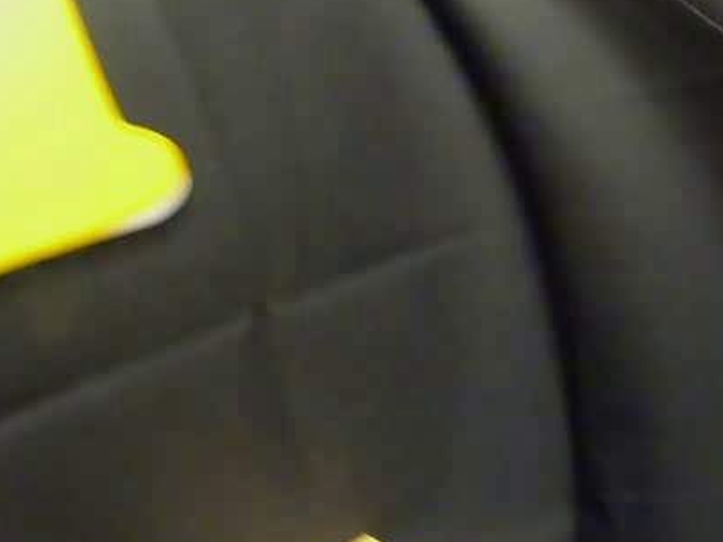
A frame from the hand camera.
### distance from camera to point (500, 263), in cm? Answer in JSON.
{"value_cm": 35.7}

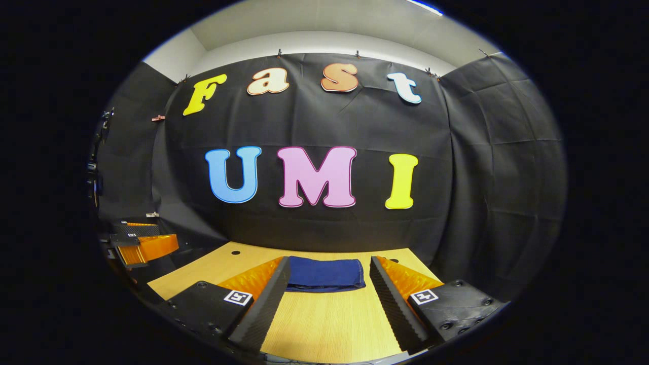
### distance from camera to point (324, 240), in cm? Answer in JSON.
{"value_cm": 80.6}

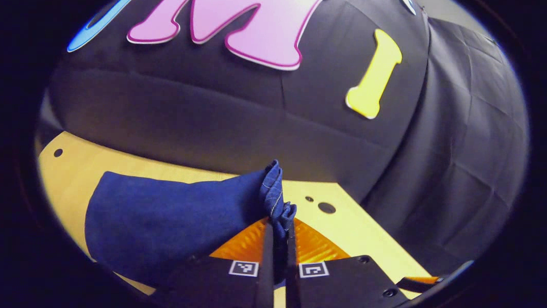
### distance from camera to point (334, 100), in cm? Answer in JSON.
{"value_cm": 38.3}

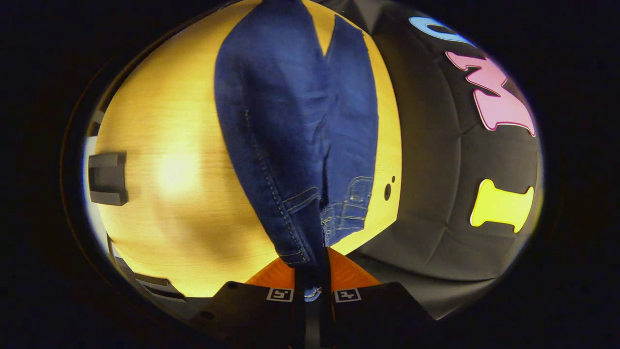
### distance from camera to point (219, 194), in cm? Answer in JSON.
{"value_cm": 13.9}

